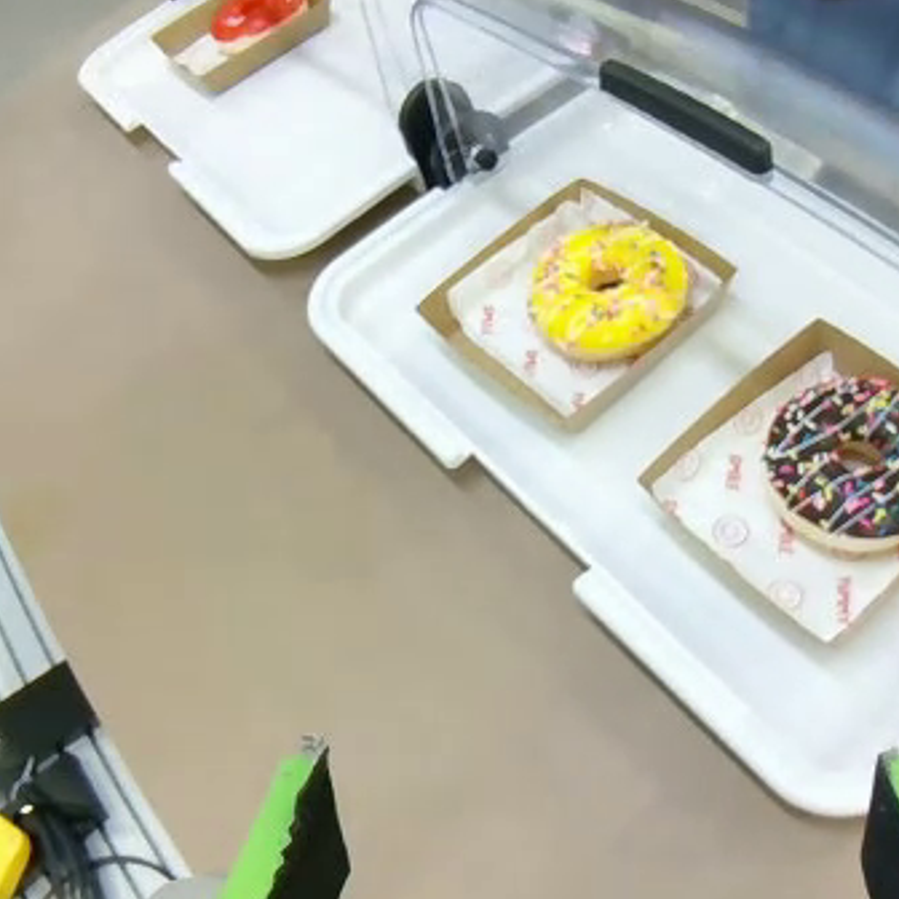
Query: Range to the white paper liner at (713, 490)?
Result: ~0.500 metres
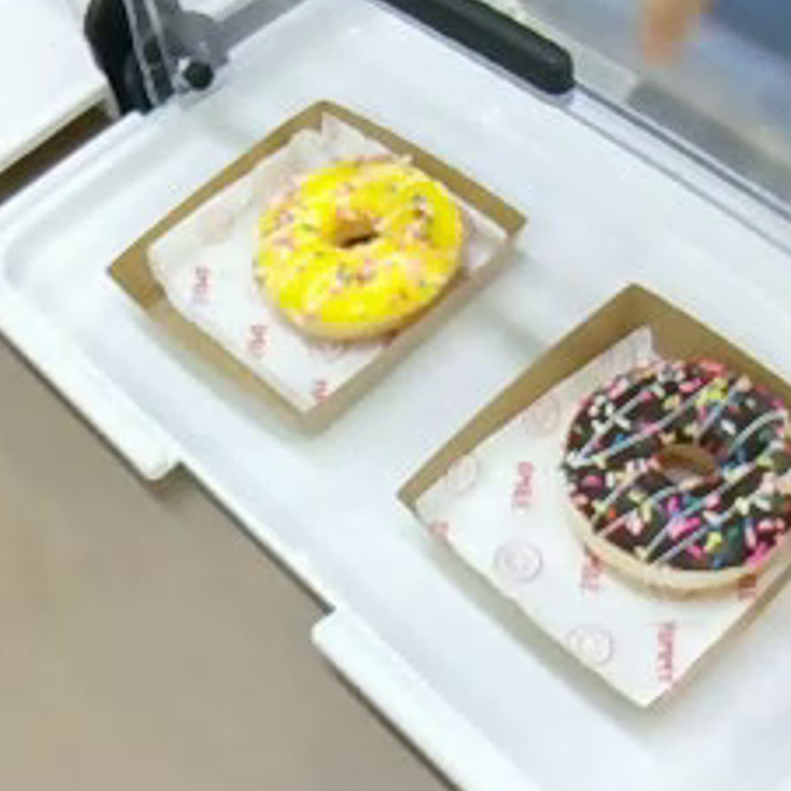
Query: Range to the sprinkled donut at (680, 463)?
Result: ~0.471 metres
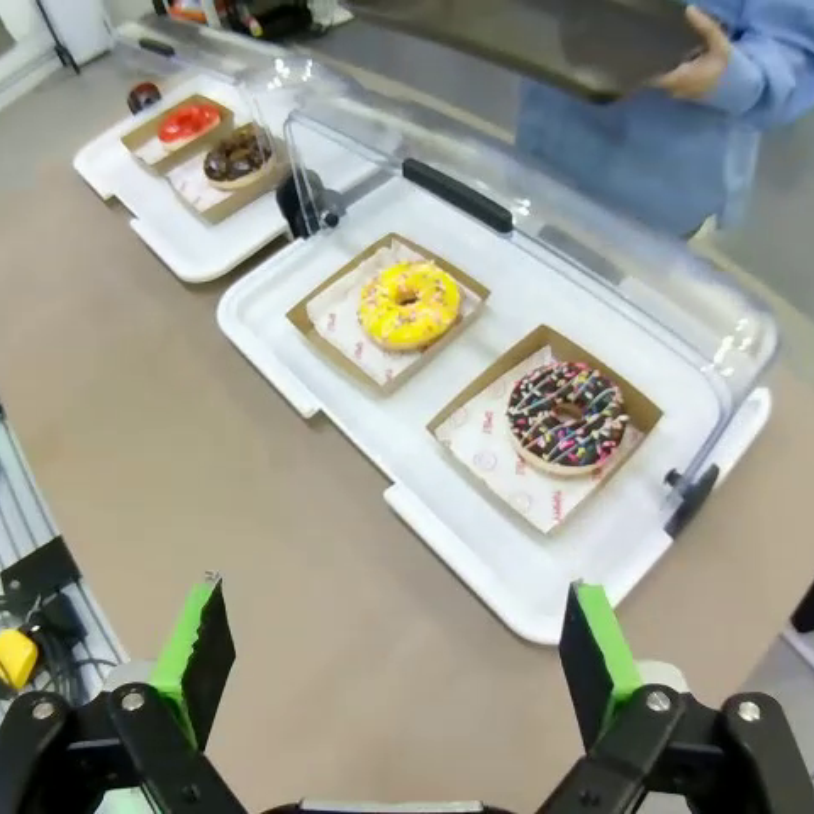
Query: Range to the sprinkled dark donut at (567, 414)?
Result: ~0.460 metres
